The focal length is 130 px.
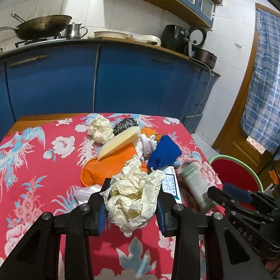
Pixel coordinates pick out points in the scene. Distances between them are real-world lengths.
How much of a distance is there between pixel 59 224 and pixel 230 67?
1.571 meters

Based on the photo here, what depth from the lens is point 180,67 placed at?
30.32 inches

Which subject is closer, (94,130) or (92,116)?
(94,130)

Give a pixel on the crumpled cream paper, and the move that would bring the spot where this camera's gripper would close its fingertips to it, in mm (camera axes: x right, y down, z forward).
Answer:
[134,196], offset (3, -1, -38)

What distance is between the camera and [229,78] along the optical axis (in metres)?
1.038

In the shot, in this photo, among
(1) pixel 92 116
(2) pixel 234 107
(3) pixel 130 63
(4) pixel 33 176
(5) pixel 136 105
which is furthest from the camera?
(2) pixel 234 107

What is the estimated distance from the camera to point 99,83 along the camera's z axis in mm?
542

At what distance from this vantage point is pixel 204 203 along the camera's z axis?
186mm

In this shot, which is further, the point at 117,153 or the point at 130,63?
the point at 130,63

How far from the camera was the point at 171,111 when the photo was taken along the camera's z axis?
1014 millimetres

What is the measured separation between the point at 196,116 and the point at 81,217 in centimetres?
146.4

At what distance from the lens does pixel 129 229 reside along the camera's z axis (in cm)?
8.3

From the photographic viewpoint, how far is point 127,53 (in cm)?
52.1

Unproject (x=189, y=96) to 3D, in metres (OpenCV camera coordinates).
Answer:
(0.421, -0.369, 1.035)

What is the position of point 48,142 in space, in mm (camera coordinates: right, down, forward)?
(-214, 3, 260)

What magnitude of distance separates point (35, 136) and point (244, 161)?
5.431 feet

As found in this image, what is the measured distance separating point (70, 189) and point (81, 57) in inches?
19.09

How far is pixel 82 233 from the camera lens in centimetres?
4.9
